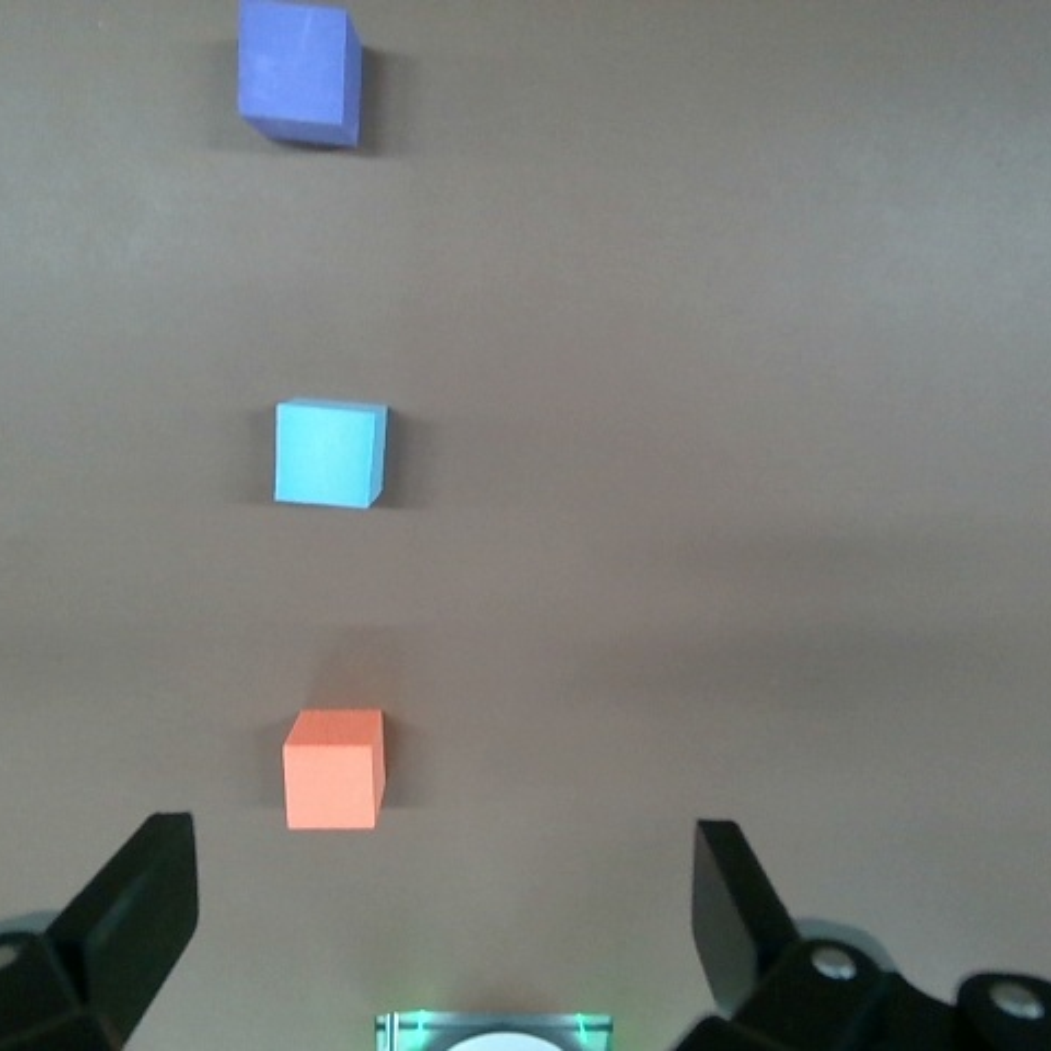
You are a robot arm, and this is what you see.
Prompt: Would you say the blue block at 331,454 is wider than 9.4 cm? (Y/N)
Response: N

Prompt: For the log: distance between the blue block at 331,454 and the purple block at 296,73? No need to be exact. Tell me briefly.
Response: About 22 cm apart.

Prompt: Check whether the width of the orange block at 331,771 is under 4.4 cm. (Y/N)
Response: N

